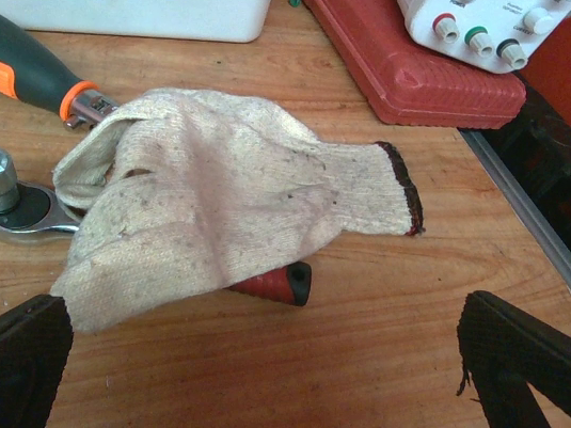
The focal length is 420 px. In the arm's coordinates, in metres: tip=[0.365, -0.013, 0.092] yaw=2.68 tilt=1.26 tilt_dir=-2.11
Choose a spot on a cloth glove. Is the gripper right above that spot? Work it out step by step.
Cloth glove: at (205, 190)
Spot straight below the gripper: (218, 410)
Error right in the picture ~ -0.016 m
Error up in the picture ~ 0.077 m
Picture right, in the arm's axes = (cos(yaw), sin(yaw)) = (cos(2.68), sin(2.68)) = (-0.895, 0.445)
Picture up, in the arm's axes = (-sin(yaw), cos(yaw)) = (-0.445, -0.895)
Move = error right * picture right + error up * picture up = -0.016 * (-0.895, 0.445) + 0.077 * (-0.445, -0.895) = (-0.020, -0.076) m
New position = tip + move = (0.365, -0.013) + (-0.020, -0.076) = (0.345, -0.089) m
Distance to move = sqrt((-0.020)**2 + (-0.076)**2) = 0.079 m
Lined up (within 0.02 m)? 0.079 >= 0.02, so no
